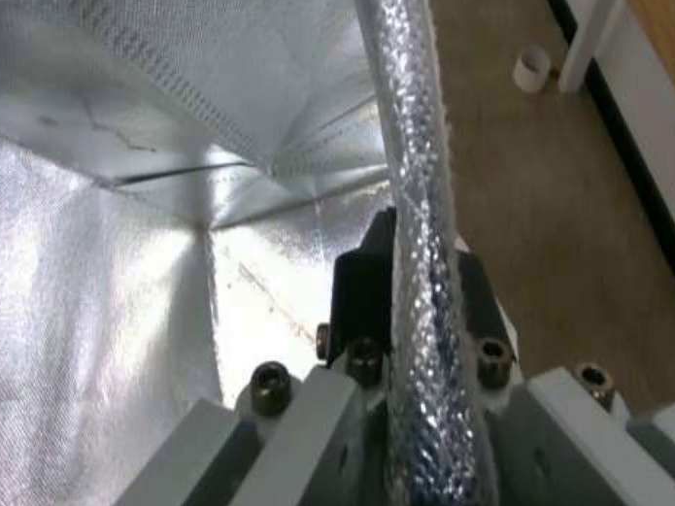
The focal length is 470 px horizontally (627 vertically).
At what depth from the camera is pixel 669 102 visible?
950 millimetres

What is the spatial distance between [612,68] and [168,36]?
4.080ft

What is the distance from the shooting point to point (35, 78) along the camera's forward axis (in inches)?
5.84

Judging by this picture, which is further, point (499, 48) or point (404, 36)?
point (499, 48)

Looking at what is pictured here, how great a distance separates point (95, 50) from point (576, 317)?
95.0 centimetres

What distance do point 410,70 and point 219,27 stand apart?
0.08 meters

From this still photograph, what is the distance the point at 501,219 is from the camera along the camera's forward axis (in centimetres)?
99.2

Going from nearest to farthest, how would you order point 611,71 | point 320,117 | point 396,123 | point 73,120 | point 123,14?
point 396,123 → point 123,14 → point 73,120 → point 320,117 → point 611,71

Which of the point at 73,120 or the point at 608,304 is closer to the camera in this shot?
the point at 73,120

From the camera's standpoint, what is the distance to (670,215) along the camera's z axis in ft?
3.23

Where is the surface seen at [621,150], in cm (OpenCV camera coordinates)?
(67.5, -18.3, 107.7)

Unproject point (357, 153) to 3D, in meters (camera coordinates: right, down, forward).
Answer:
(0.011, -0.039, 0.247)

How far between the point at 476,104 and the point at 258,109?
3.360ft

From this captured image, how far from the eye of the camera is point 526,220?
0.99m

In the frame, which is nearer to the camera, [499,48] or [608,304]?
[608,304]

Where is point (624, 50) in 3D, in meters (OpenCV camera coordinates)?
(0.680, -0.360, 1.061)

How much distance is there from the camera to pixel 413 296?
89 mm

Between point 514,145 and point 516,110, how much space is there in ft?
0.28

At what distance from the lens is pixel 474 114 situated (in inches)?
43.77

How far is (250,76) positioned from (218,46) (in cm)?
2.0

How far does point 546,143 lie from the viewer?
1.08 meters

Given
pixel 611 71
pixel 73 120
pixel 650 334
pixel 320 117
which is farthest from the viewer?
pixel 611 71

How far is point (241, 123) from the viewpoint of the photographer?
20.1 cm
